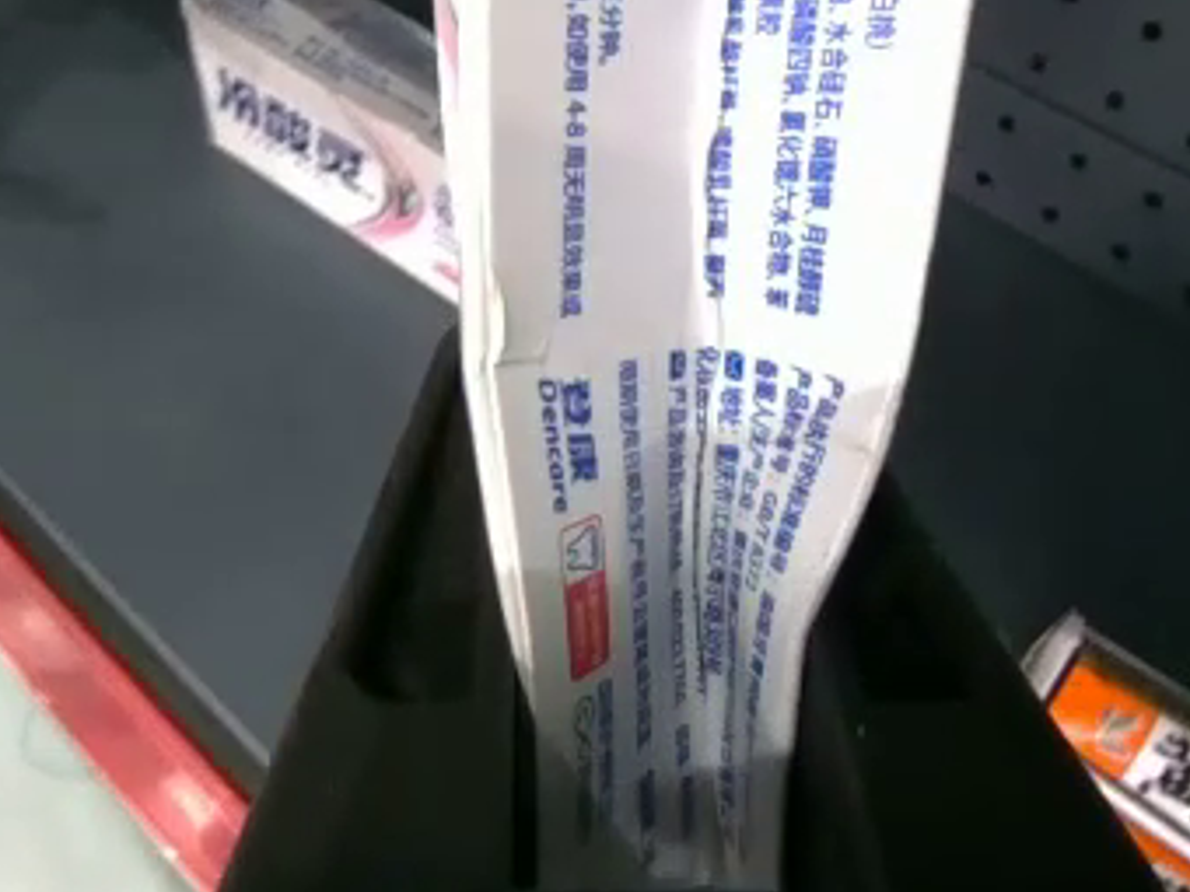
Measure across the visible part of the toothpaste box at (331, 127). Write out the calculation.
True size: about 7.2 cm
Edges: (290, 191), (403, 18)
Size in the image = sqrt((403 - 290)^2 + (191 - 18)^2) = 207 px
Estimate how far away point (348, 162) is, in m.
0.371
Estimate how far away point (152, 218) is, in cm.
40.6
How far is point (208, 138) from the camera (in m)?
0.429
